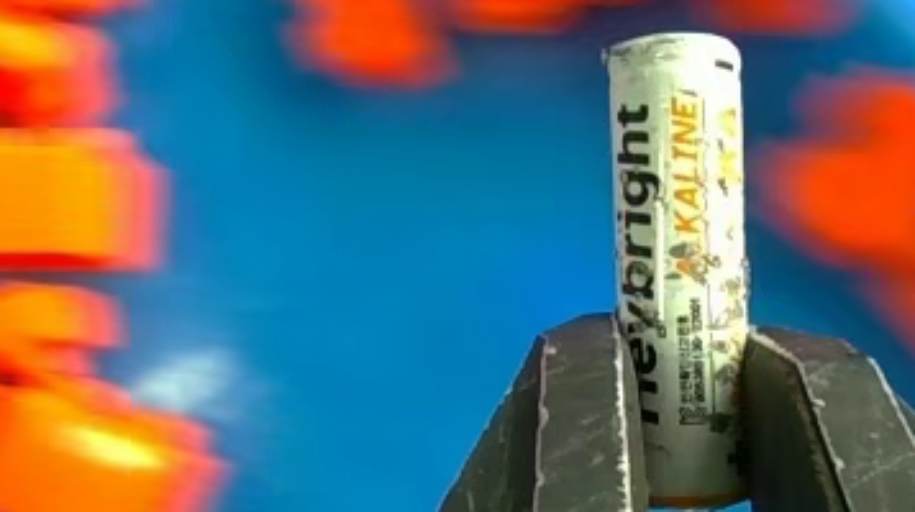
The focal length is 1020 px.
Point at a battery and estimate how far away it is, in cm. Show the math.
Position in the image: (677, 83)
Edges: (670, 33), (691, 507)
Size in the image = sqrt((691 - 670)^2 + (507 - 33)^2) = 474 px
Real size: about 4.6 cm
Depth = focal length * real size / size in the image = 1020 * 4.6 / 474 = 9.9 cm
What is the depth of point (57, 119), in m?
0.177
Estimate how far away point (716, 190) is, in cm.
9.9
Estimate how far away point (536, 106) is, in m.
0.186
